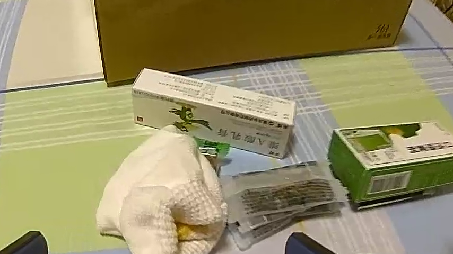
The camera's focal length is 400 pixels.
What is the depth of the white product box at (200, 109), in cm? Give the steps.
Physical size: about 12.5 cm
Endpoints: (132, 94), (292, 130)
Apparent size = sqrt((292 - 132)^2 + (130 - 94)^2) = 164 px
Depth = focal length * physical size / apparent size = 400 * 12.5 / 164 = 30.5 cm
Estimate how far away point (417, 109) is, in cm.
34.4
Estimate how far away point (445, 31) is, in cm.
44.1
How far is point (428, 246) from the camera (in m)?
0.247
